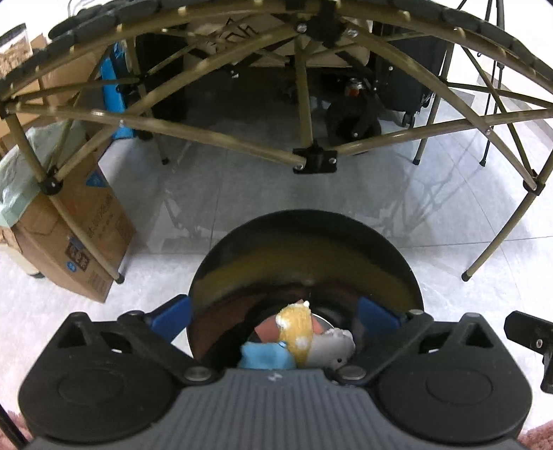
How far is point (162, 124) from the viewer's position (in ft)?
0.768

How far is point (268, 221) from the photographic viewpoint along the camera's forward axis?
28.0 centimetres

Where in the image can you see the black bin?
(306, 243)

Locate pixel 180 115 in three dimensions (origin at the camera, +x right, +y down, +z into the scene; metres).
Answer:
(-0.405, -0.465, 0.993)

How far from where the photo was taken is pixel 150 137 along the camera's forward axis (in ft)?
2.951

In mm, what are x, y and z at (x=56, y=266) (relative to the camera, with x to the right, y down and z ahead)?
(-409, 73, 358)

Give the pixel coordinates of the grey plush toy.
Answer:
(332, 347)

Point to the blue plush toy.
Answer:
(265, 355)

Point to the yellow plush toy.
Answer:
(296,328)

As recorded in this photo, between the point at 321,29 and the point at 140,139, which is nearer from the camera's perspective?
the point at 321,29

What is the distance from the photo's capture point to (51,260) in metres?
0.342

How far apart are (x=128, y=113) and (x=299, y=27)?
186mm

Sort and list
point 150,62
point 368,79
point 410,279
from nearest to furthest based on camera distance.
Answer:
point 410,279, point 150,62, point 368,79

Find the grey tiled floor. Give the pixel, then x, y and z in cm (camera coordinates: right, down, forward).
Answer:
(348, 193), at (19.5, -8.6, 69.0)

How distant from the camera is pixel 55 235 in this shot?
34.7cm

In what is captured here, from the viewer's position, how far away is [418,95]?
77.8 centimetres

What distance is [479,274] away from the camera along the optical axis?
1.705 feet

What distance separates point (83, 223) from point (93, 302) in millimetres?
207

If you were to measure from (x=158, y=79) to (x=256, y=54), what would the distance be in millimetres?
279

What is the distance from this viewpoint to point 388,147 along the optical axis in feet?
2.719

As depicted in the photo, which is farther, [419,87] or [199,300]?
[419,87]

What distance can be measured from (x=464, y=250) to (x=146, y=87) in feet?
3.147
